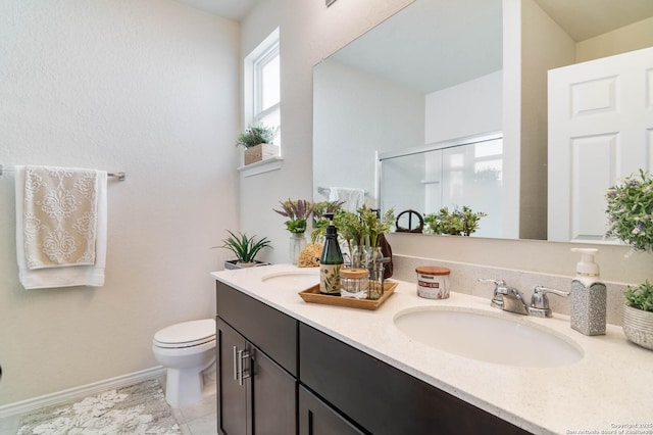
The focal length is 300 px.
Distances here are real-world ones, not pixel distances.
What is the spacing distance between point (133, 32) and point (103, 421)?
236 cm

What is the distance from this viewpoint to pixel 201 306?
229 cm

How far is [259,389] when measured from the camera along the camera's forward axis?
3.46 ft

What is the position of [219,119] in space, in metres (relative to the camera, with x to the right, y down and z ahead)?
(-0.84, -0.76, 2.38)

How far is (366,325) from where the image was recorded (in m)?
0.75

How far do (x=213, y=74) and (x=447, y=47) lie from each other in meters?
1.86

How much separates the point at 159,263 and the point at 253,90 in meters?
1.49

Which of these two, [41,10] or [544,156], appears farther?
[41,10]

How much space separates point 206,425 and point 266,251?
3.36ft

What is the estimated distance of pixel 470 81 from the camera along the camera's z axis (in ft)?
3.38

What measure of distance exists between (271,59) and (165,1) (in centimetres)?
80

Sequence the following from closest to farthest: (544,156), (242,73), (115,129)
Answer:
(544,156), (115,129), (242,73)

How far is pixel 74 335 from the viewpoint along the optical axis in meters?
1.85

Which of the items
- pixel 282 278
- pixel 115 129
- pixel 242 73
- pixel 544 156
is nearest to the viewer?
pixel 544 156

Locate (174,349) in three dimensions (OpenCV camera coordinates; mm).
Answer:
(-847, 739, 1695)

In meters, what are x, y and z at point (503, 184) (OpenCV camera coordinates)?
(0.55, -0.10, 0.93)

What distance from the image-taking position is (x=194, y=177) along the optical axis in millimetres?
2279

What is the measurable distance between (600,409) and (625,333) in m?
0.32

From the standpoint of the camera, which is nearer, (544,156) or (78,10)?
(544,156)

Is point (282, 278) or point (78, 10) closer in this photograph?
point (282, 278)

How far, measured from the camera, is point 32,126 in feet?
5.71

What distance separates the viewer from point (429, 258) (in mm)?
1138

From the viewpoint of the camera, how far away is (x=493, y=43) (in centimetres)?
97
